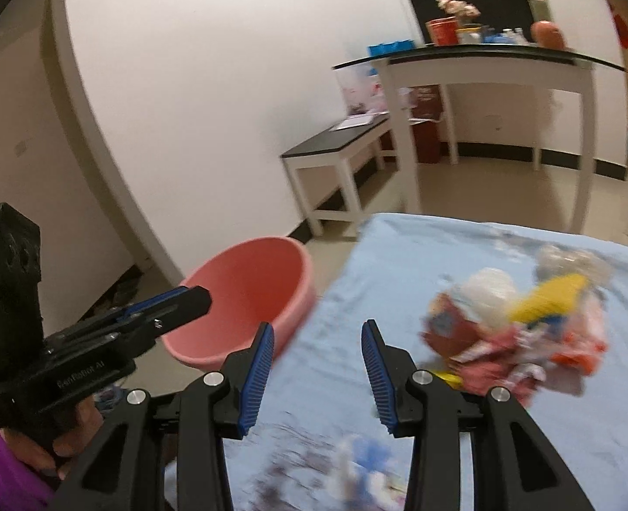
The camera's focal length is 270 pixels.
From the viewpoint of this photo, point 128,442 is 44 mm away.
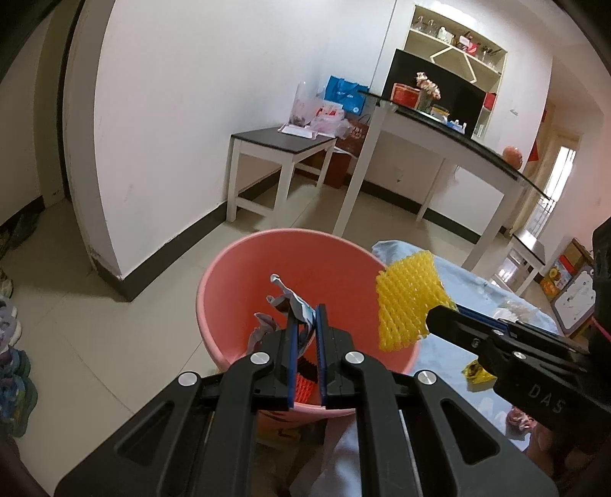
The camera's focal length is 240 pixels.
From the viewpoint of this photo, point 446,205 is 1815 mm away.
